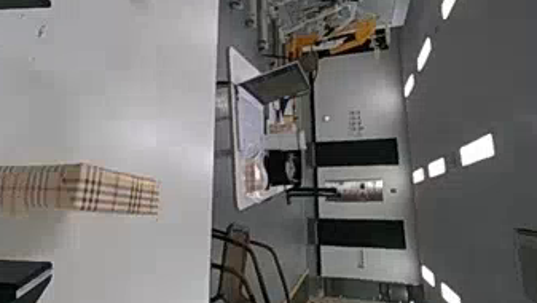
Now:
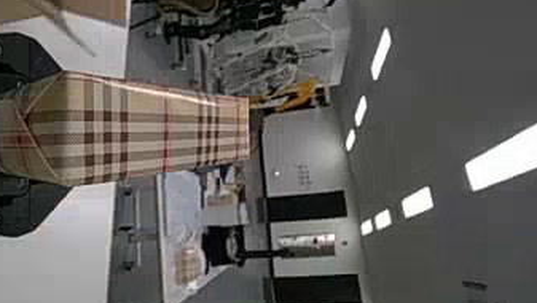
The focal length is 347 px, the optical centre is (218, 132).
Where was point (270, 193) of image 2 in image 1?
[318, 138]
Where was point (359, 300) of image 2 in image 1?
[403, 245]
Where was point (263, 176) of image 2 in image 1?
[313, 121]
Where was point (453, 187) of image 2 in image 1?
[522, 133]
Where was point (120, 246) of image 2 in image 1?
hidden
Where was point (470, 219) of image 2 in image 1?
[535, 167]
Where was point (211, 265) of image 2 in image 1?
[271, 184]
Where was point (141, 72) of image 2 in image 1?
hidden
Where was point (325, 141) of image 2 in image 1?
[382, 86]
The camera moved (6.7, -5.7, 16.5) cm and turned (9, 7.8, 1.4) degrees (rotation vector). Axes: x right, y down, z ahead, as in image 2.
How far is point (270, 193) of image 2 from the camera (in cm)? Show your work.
Same point in image 1: (318, 138)
Lens distortion: small
Without the rotation = (318, 138) rotated by (-9, -7.8, -1.4) degrees = (270, 190)
Parallax in y = 190 - 193 = -3 px, too small to triangulate
Depth by eye ≈ 1077.6 cm
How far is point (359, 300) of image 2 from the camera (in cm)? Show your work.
Same point in image 1: (403, 245)
Lens distortion: small
Without the rotation = (403, 245) rotated by (-9, -7.8, -1.4) degrees = (359, 296)
Parallax in y = 296 - 300 = -4 px, too small to triangulate
Depth by eye ≈ 933.2 cm
